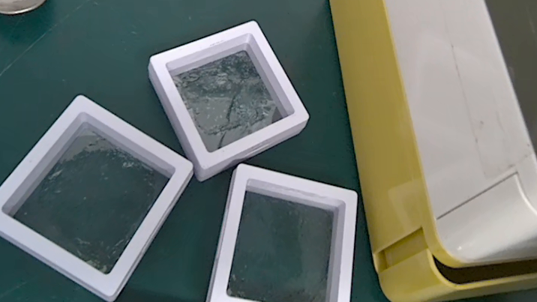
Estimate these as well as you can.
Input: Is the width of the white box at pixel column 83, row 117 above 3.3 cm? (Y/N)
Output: Y
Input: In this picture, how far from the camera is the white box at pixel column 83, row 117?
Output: 25.8 cm
